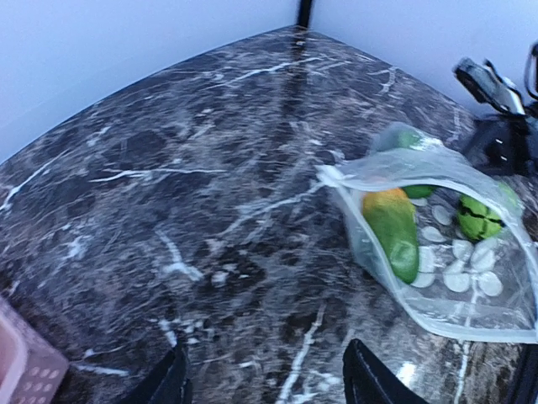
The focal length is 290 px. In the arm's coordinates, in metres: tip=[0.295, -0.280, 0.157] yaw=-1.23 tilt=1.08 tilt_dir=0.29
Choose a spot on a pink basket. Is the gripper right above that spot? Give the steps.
Pink basket: at (39, 382)
Going straight down, the gripper lands at: (251, 378)
Error right in the image ≈ -0.167 m
Error up in the image ≈ -0.033 m
Image right, in the arm's axes = (cos(yaw), sin(yaw)) = (cos(-1.23), sin(-1.23)) = (0.334, -0.942)
Image up, in the arm's axes = (-sin(yaw), cos(yaw)) = (0.942, 0.334)
Move = error right × image right + error up × image up = -0.167 × (0.334, -0.942) + (-0.033) × (0.942, 0.334) = (-0.087, 0.146) m
Target = tip + move = (0.295, -0.280) + (-0.087, 0.146) = (0.208, -0.134) m
Length of the move = √((-0.087)² + 0.146²) = 0.170 m
Lined up (within 0.02 m)? 0.170 ≥ 0.02, so no
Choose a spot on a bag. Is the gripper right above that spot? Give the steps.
Bag: at (475, 288)
Going straight down, the gripper lands at: (251, 378)
Error right in the image ≈ 0.241 m
Error up in the image ≈ 0.064 m
Image right, in the arm's axes = (cos(yaw), sin(yaw)) = (cos(-1.23), sin(-1.23)) = (0.334, -0.942)
Image up, in the arm's axes = (-sin(yaw), cos(yaw)) = (0.942, 0.334)
Move = error right × image right + error up × image up = 0.241 × (0.334, -0.942) + 0.064 × (0.942, 0.334) = (0.141, -0.206) m
Target = tip + move = (0.295, -0.280) + (0.141, -0.206) = (0.436, -0.486) m
Length of the move = √(0.141² + (-0.206)²) = 0.250 m
Lined up (within 0.02 m)? 0.250 ≥ 0.02, so no
